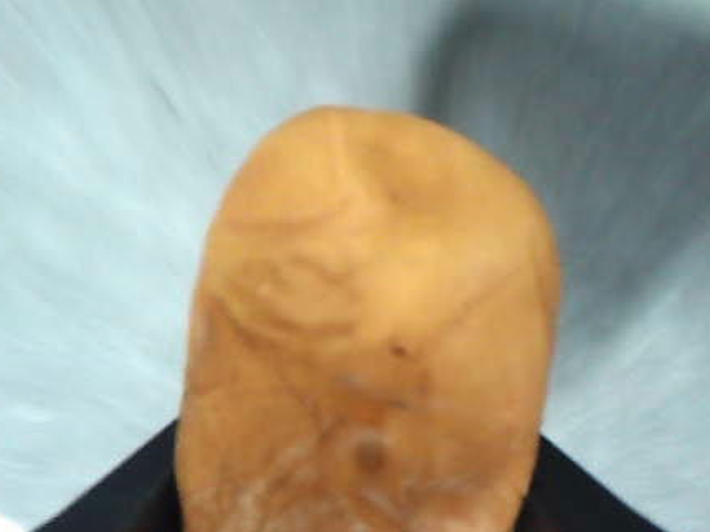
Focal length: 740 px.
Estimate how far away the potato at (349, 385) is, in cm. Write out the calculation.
True span ~ 4.5 cm
Edges: (186, 368), (544, 406)
Span in pixels = sqrt((544 - 186)**2 + (406 - 368)**2) = 360 px
Distance = focal length * true span / span in pixels = 740 * 4.5 / 360 = 9.2 cm
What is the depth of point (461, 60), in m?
0.16
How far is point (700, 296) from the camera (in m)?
0.17
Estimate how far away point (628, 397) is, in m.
0.18
